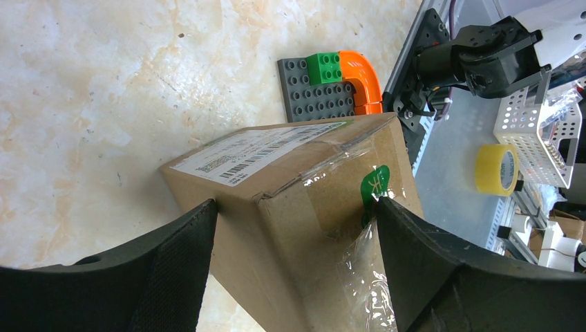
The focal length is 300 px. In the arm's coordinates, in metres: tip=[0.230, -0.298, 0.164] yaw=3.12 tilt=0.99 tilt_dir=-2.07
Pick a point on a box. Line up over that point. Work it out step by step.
Box: at (291, 176)
Going straight down, the gripper lands at: (298, 204)
Error right in the picture ≈ -0.017 m
Error up in the picture ≈ 0.016 m
Picture right, in the arm's axes = (cos(yaw), sin(yaw)) = (cos(3.12), sin(3.12)) = (-1.000, 0.022)
Picture up, in the arm's axes = (-sin(yaw), cos(yaw)) = (-0.022, -1.000)
Move = error right · picture right + error up · picture up = -0.017 · (-1.000, 0.022) + 0.016 · (-0.022, -1.000) = (0.017, -0.016) m
Goal = tip + move = (0.230, -0.298) + (0.017, -0.016) = (0.247, -0.314) m
Distance to move = √(0.017² + (-0.016)²) = 0.023 m
Lined up already (within 0.02 m)? 0.023 ≥ 0.02, so no
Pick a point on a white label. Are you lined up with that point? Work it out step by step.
White label: at (231, 166)
Going straight down, the gripper lands at: (298, 204)
Error right in the picture ≈ -0.019 m
Error up in the picture ≈ 0.019 m
Picture right, in the arm's axes = (cos(yaw), sin(yaw)) = (cos(3.12), sin(3.12)) = (-1.000, 0.022)
Picture up, in the arm's axes = (-sin(yaw), cos(yaw)) = (-0.022, -1.000)
Move = error right · picture right + error up · picture up = -0.019 · (-1.000, 0.022) + 0.019 · (-0.022, -1.000) = (0.019, -0.019) m
Goal = tip + move = (0.230, -0.298) + (0.019, -0.019) = (0.249, -0.317) m
Distance to move = √(0.019² + (-0.019)²) = 0.027 m
Lined up (within 0.02 m)? 0.027 ≥ 0.02, so no
